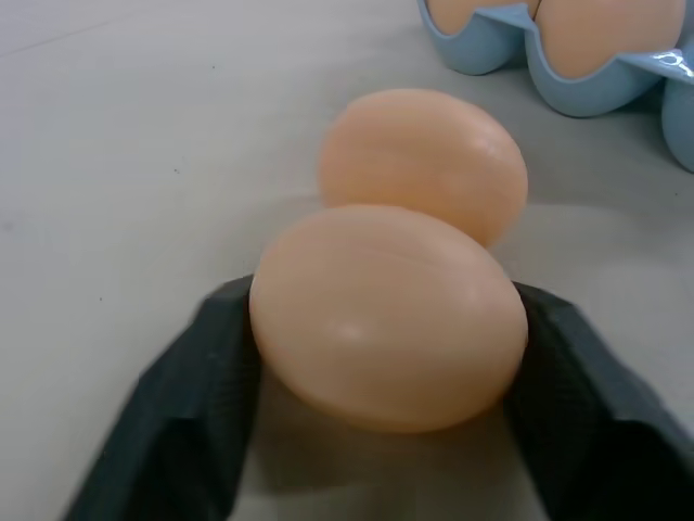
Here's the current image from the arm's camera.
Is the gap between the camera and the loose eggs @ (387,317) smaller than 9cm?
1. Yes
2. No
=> 1.
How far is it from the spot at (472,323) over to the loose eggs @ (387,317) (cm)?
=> 1.4cm
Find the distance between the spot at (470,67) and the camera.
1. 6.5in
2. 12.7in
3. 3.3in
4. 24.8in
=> 1.
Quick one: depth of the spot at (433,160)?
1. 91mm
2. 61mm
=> 1.
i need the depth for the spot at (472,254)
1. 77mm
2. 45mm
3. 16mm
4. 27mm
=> 1.
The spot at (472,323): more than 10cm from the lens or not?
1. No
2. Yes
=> 1.
